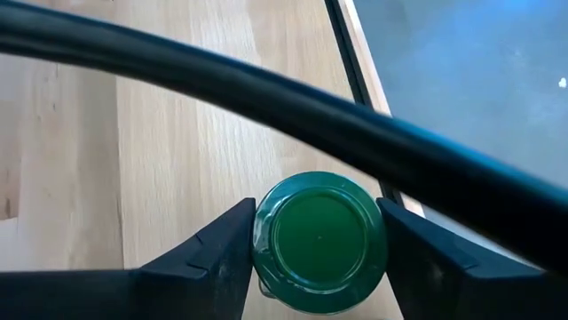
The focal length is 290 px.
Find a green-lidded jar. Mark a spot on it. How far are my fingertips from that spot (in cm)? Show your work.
Where the fingertips would meet: at (316, 210), depth ≈ 10.9 cm
Green-lidded jar: at (318, 234), depth ≈ 8.7 cm
Forward = object depth − fingertip depth = 8.7 − 10.9 = -2.2 cm
Right of the fingertips ≈ -0.1 cm
Down from the fingertips ≈ 0.4 cm
Total distance = √(forward² + right² + down²) = √((-2.2)² + (-0.1)² + 0.4²) = 2.2 cm
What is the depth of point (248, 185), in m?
0.222
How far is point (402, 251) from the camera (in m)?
0.082
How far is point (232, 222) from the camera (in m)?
0.082
